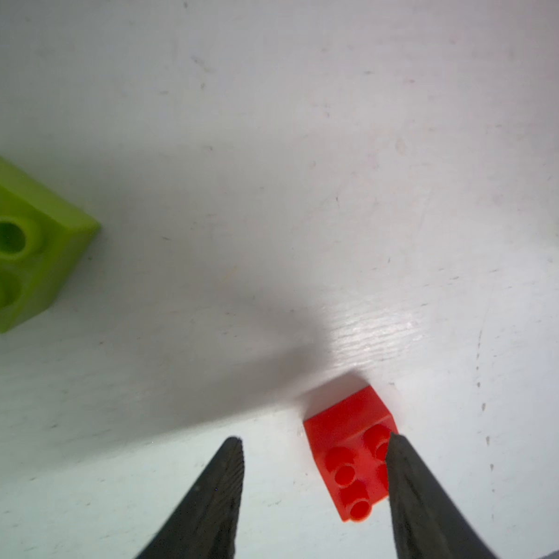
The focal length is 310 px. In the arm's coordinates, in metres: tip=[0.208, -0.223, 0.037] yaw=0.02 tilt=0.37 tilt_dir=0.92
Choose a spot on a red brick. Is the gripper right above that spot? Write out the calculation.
Red brick: at (339, 431)
Spot straight below the gripper: (301, 397)
Gap right in the image ≈ 0.012 m
Gap up in the image ≈ -0.007 m
Image right, in the arm's axes = (cos(yaw), sin(yaw)) = (cos(0.02), sin(0.02)) = (1.000, 0.020)
Image up, in the arm's axes = (-sin(yaw), cos(yaw)) = (-0.020, 1.000)
Move = gap right × image right + gap up × image up = 0.012 × (1.000, 0.020) + (-0.007) × (-0.020, 1.000) = (0.012, -0.007) m
New position = tip + move = (0.208, -0.223) + (0.012, -0.007) = (0.220, -0.230) m
Distance to move = √(0.012² + (-0.007)²) = 0.014 m
Lined up (within 0.02 m)? 0.014 < 0.02, so yes
